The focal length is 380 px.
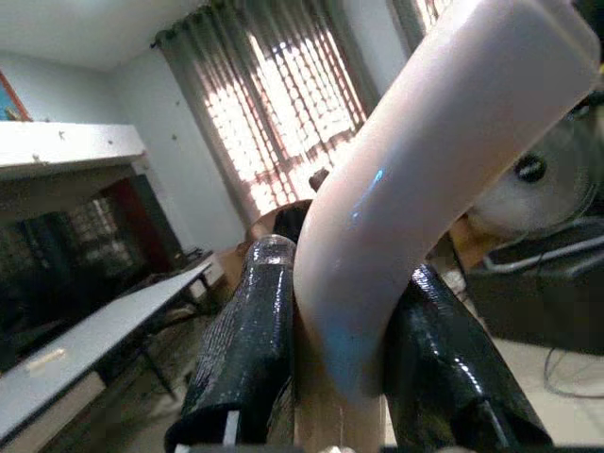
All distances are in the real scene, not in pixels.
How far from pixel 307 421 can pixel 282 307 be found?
27mm

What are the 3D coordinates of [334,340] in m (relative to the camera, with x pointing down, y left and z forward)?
(0.021, -0.006, 0.067)

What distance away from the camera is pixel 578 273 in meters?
1.00

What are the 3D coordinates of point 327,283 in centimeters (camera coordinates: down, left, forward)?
(1.0, -0.5, 6.4)

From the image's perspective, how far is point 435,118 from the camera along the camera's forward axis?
0.191 feet

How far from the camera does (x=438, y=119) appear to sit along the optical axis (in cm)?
5.8

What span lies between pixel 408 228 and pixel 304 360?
32 millimetres

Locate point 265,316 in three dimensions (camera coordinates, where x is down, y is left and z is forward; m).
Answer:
(0.016, 0.006, 0.063)

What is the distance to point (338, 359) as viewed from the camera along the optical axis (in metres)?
0.07

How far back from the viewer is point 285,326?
0.06m

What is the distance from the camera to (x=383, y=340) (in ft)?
0.22

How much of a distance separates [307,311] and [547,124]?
0.05 meters

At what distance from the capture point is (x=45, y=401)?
3.090 feet

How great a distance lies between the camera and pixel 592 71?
64 mm

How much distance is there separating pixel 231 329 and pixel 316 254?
0.061ft

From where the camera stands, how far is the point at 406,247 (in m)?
0.06
